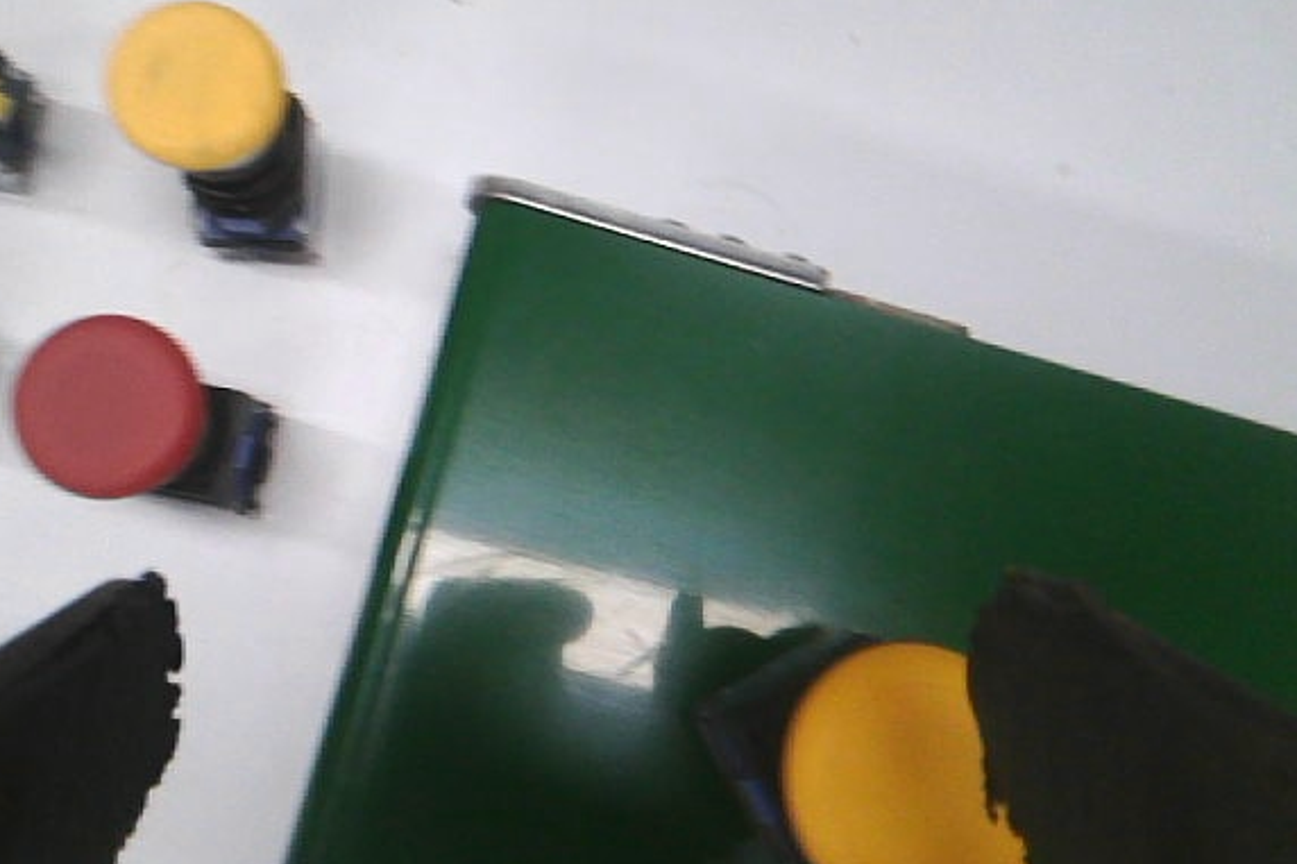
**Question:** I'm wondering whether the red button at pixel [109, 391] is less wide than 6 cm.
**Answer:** Yes.

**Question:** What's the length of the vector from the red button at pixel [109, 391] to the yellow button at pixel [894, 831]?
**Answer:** 16.8 cm.

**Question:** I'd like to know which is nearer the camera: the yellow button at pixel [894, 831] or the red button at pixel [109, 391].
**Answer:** The yellow button.

